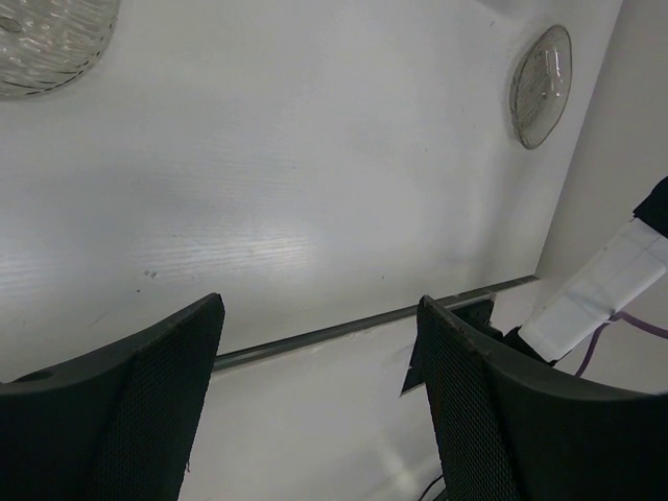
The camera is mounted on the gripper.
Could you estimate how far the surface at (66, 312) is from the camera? 26.3 centimeters
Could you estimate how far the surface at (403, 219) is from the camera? 46.1 centimeters
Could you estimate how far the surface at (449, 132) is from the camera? 46.3 centimeters
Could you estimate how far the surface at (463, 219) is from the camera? 54.6 centimeters
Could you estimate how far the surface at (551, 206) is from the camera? 73.0 centimeters
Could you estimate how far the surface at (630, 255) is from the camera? 39.3 centimeters
